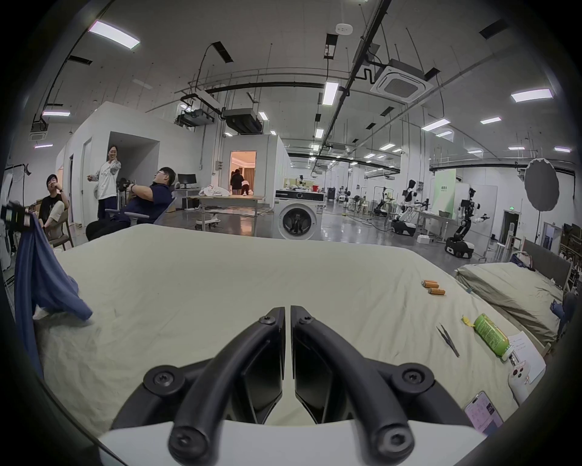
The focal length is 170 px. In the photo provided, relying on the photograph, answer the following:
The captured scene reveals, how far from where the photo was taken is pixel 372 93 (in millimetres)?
4807

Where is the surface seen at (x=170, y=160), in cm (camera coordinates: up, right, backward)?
(245.3, -410.5, -457.9)

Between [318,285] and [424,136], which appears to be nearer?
[318,285]

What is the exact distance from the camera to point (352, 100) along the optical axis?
5.77 metres

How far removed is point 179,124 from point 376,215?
29.893 ft

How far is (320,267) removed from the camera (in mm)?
670

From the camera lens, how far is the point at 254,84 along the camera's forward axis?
3.44 metres

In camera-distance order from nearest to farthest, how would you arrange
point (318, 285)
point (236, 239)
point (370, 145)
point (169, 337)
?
point (169, 337) < point (318, 285) < point (236, 239) < point (370, 145)

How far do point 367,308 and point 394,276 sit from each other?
0.924 feet

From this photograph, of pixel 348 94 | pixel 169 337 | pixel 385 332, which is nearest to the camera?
pixel 169 337

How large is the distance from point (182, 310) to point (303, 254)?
1.841 feet

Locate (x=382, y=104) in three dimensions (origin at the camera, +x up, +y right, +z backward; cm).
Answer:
(565.0, 400.2, -548.1)

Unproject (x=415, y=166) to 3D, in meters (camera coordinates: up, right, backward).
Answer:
(2.676, 4.936, -5.380)

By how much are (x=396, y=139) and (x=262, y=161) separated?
20.604 ft

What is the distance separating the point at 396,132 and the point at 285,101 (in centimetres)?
535.3

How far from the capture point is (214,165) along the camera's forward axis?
6.14 m

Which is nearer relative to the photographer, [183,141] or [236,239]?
[236,239]

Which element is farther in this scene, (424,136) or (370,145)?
(370,145)

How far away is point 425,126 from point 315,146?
523.5cm

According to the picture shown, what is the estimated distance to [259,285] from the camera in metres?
0.51

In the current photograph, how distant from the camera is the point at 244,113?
15.621 ft

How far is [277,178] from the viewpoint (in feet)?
23.50

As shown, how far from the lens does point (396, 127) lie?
5859mm
